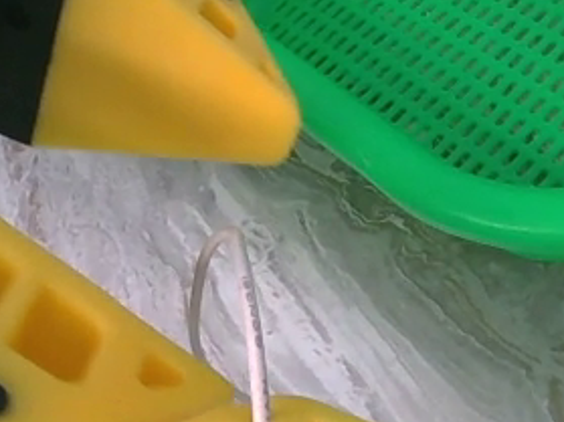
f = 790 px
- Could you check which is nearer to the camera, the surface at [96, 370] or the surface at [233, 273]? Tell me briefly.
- The surface at [96, 370].
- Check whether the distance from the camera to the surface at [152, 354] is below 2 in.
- No
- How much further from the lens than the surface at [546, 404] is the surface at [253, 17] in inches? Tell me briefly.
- Roughly 4.1 in.
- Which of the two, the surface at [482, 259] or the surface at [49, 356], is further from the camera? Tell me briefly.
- The more distant is the surface at [482, 259].
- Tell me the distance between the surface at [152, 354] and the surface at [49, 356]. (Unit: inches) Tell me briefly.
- Straight line: 0.5 in.
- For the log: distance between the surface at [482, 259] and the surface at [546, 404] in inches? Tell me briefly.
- Roughly 2.1 in in a straight line.
